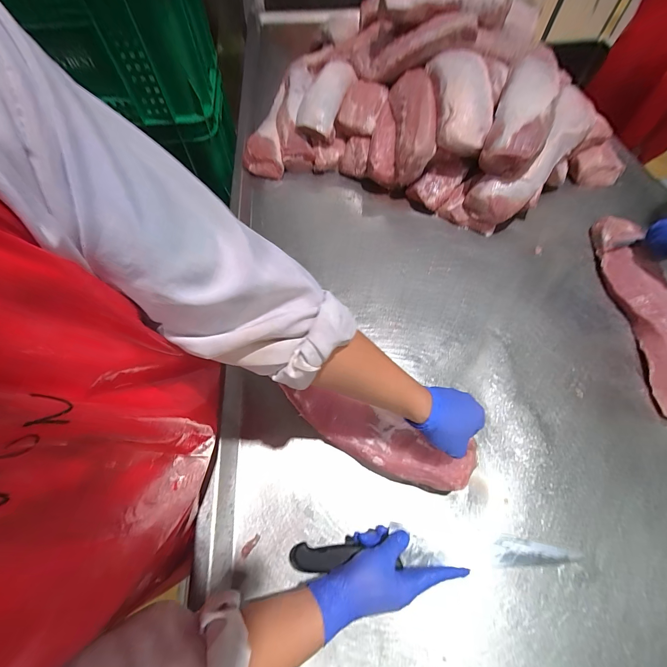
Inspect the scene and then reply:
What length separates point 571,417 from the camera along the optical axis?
0.56m

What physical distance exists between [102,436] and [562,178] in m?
1.14

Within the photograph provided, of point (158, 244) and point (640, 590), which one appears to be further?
point (640, 590)

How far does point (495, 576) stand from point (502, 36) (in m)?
1.47

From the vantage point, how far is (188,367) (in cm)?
35.7

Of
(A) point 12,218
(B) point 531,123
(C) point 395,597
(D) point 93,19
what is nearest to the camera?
(A) point 12,218

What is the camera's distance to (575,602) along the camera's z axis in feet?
1.39

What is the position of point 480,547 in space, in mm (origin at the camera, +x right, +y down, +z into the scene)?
(214, 311, 454)

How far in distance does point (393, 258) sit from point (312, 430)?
0.45 m

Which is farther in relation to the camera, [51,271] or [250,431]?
[250,431]

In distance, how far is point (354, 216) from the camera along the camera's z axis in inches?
33.36

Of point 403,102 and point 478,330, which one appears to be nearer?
point 478,330

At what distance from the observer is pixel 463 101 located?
721mm

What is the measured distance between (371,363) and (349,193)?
0.68 m

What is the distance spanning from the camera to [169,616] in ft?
1.00

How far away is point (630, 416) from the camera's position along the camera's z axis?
56.0 cm

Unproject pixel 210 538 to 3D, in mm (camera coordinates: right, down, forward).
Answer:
(-173, 288, 439)

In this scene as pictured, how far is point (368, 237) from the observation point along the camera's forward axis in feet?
2.70

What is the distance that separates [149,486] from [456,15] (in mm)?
1161

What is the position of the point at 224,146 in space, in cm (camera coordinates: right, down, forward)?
(-28.9, -49.4, 82.7)

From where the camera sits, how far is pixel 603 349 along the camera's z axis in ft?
2.08

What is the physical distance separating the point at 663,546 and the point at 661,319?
0.41m

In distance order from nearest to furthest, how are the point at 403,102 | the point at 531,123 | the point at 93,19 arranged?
the point at 93,19, the point at 531,123, the point at 403,102
